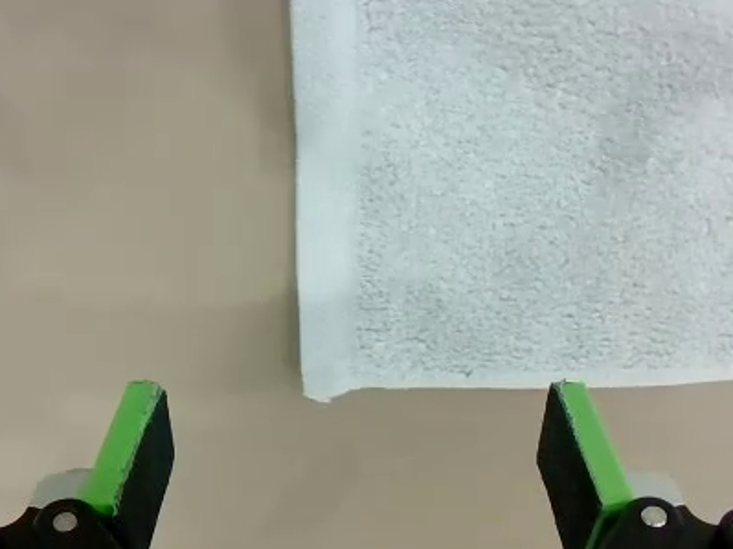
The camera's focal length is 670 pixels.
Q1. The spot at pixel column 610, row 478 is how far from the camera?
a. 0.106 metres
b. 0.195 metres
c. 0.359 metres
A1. a. 0.106 metres

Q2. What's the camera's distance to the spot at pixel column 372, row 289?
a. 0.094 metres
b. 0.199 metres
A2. b. 0.199 metres

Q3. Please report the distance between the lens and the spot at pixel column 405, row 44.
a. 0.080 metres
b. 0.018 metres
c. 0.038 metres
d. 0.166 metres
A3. d. 0.166 metres

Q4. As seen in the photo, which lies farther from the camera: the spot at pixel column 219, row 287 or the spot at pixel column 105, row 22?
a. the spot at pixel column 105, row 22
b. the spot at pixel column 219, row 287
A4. b. the spot at pixel column 219, row 287

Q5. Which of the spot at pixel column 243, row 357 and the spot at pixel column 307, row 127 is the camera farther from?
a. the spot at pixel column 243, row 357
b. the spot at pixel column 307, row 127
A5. a. the spot at pixel column 243, row 357

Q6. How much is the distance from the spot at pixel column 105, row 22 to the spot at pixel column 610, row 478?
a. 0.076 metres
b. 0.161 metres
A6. b. 0.161 metres

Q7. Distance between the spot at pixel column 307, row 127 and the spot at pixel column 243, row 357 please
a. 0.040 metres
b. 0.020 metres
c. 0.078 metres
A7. c. 0.078 metres

